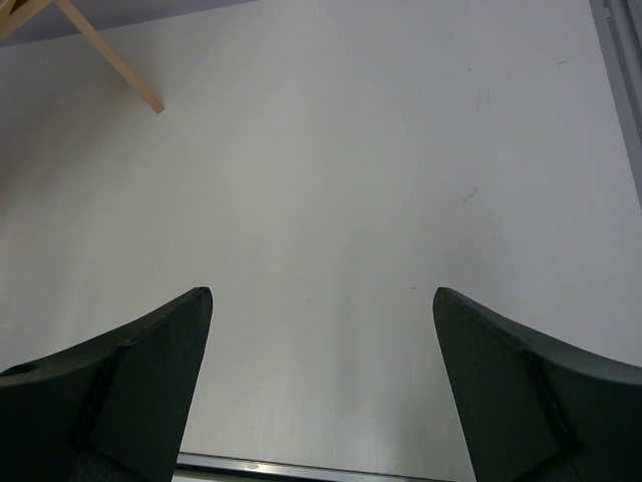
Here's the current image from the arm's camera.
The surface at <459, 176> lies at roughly 18.6 inches from the camera.
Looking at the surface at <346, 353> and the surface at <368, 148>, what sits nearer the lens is the surface at <346, 353>.
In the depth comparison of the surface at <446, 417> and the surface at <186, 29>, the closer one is the surface at <446, 417>.
